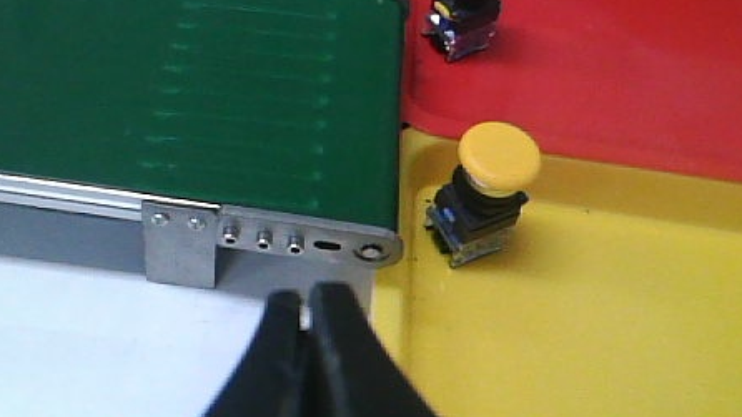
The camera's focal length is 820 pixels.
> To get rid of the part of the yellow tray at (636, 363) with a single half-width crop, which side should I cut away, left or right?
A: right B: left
A
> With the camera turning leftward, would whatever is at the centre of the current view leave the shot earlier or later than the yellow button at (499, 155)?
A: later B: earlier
A
